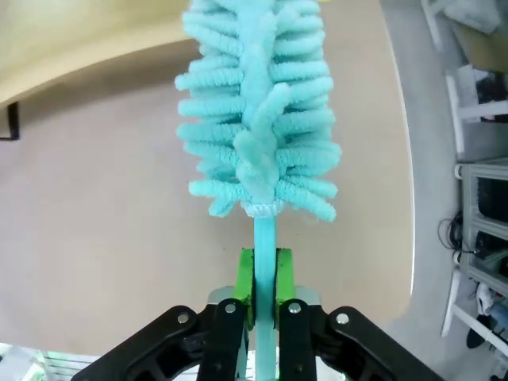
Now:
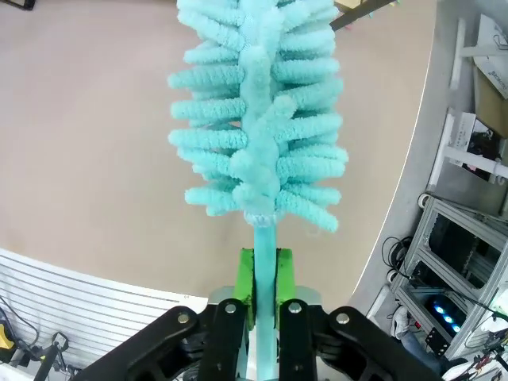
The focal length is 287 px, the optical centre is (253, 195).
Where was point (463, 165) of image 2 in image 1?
[481, 119]
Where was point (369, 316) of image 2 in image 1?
[448, 304]
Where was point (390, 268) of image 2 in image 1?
[453, 250]
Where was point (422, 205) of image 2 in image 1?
[459, 176]
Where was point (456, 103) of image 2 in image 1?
[448, 62]
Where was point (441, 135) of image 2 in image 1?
[449, 99]
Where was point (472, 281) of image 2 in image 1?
out of view
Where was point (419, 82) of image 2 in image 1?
[386, 61]
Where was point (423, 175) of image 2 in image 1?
[448, 146]
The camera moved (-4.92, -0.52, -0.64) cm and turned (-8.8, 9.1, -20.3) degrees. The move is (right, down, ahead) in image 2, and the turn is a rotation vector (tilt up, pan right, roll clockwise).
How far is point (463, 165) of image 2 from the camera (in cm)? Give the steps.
Same point in image 1: (481, 119)
Lens distortion: too large to triangulate
Depth ≈ 133.9 cm
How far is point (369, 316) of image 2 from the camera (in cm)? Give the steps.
Same point in image 1: (448, 304)
Lens distortion: too large to triangulate
Depth ≈ 163.1 cm
